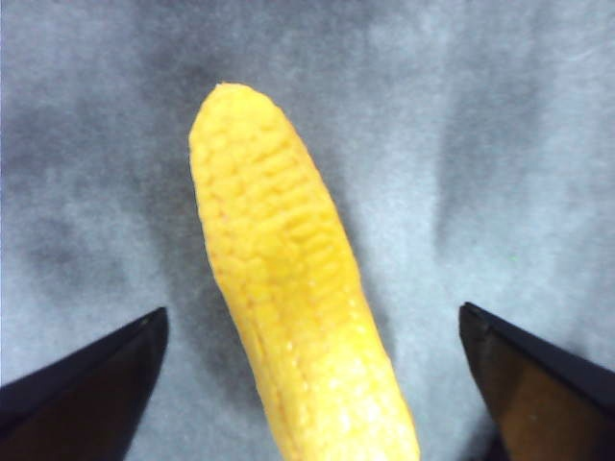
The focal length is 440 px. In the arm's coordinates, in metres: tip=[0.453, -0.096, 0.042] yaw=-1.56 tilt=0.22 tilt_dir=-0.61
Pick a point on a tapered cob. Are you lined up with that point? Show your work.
Tapered cob: pixel (289, 289)
Spot straight below the gripper: (304, 289)
Gap right in the picture: about -0.008 m
Gap up in the picture: about 0.012 m
Picture right, in the arm's axes = (cos(yaw), sin(yaw)) = (cos(-1.56), sin(-1.56)) = (0.011, -1.000)
Picture up, in the arm's axes = (-sin(yaw), cos(yaw)) = (1.000, 0.011)
Move = gap right * picture right + gap up * picture up = -0.008 * (0.011, -1.000) + 0.012 * (1.000, 0.011) = (0.012, 0.008) m
Target = tip + move = (0.453, -0.096) + (0.012, 0.008) = (0.465, -0.088) m
Length of the move = sqrt(0.012^2 + 0.008^2) = 0.014 m
Lined up (within 0.02 m)? 0.014 < 0.02, so yes
